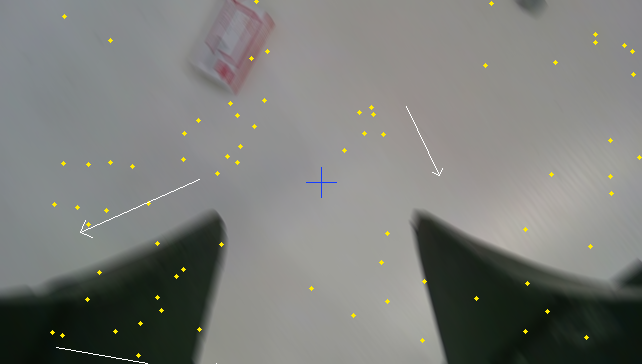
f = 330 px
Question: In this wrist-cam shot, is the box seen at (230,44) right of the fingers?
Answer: no

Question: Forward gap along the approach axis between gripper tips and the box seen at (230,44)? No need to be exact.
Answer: about 7 inches

